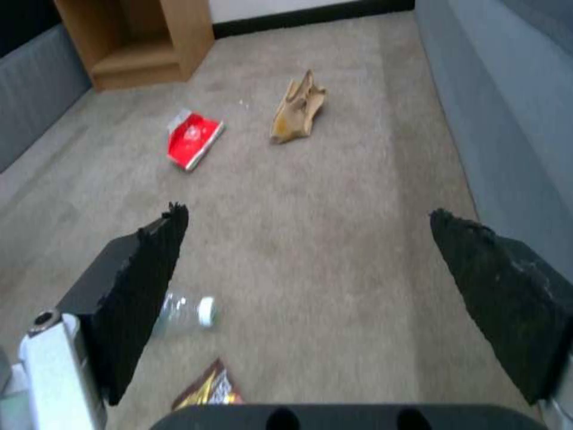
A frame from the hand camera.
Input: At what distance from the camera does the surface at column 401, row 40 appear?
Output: 0.949 m
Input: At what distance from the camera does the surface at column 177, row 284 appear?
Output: 0.505 m
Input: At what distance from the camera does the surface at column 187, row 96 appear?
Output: 0.964 m
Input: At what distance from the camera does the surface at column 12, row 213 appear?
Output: 0.721 m
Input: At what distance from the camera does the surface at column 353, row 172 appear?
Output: 0.604 m
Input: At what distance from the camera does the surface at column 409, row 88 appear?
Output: 0.762 m
